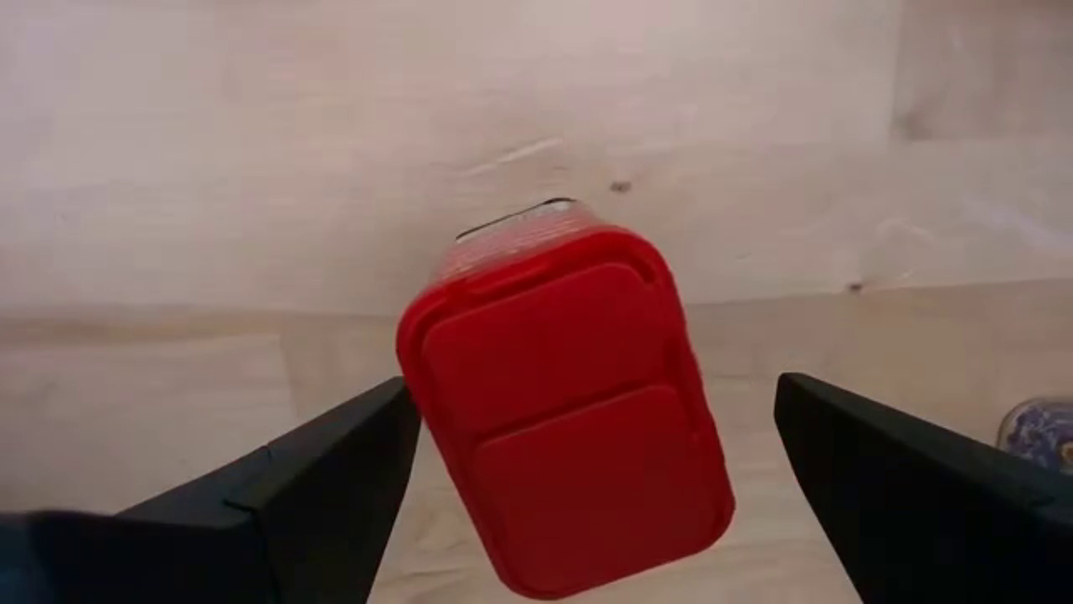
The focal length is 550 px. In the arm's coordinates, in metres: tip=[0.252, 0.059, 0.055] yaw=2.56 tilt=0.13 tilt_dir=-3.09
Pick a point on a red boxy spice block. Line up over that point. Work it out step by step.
Red boxy spice block: pixel (545, 354)
Spot straight below the gripper: (591, 402)
Error right in the image ≈ -0.012 m
Error up in the image ≈ 0.018 m
Image right, in the arm's axes = (cos(yaw), sin(yaw)) = (cos(2.56), sin(2.56)) = (-0.836, 0.549)
Image up, in the arm's axes = (-sin(yaw), cos(yaw)) = (-0.549, -0.836)
Move = error right × image right + error up × image up = -0.012 × (-0.836, 0.549) + 0.018 × (-0.549, -0.836) = (0.000, -0.022) m
Goal = tip + move = (0.252, 0.059) + (0.000, -0.022) = (0.252, 0.037) m
Length of the move = √(0.000² + (-0.022)²) = 0.022 m
Already lined up (within 0.02 m)? 0.022 ≥ 0.02, so no
